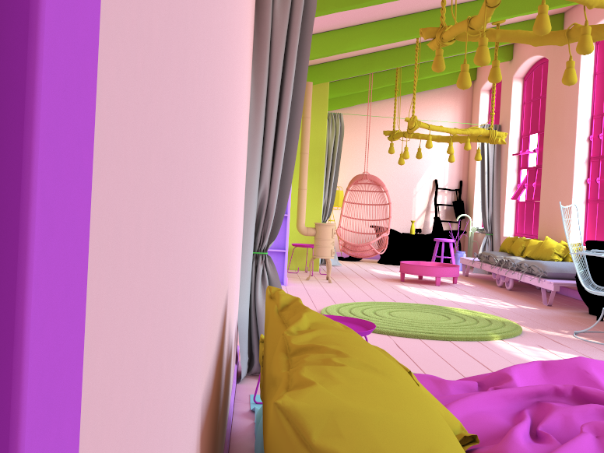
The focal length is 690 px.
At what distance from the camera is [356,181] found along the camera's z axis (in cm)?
1093

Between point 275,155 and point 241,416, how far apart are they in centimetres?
172

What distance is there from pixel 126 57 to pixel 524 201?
490 inches

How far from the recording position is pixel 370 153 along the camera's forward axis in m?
14.5

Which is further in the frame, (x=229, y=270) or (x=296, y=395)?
(x=229, y=270)

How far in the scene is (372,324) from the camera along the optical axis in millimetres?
3792

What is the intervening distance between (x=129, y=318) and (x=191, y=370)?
0.53 m

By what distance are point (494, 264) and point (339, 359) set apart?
9409 mm

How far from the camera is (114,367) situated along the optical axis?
1.28 feet

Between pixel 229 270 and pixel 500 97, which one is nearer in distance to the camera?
pixel 229 270

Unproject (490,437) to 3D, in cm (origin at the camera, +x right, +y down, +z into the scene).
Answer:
(62, 70, 234)

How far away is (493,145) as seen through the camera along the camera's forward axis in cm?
1277

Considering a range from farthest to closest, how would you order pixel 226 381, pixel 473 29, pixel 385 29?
pixel 385 29
pixel 473 29
pixel 226 381

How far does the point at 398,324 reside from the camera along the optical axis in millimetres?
6255

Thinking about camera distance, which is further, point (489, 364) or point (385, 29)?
point (385, 29)

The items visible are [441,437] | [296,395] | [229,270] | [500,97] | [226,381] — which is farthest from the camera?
[500,97]

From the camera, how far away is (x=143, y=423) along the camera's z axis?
1.69 feet

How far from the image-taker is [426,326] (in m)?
6.22

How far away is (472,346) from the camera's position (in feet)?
18.7

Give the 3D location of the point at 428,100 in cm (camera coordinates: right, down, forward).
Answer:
(264, -264, 1459)

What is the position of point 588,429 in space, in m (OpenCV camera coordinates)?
(0.91, 0.64, 2.26)

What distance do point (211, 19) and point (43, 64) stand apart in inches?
30.4

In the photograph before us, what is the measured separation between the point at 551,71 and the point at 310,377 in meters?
10.5
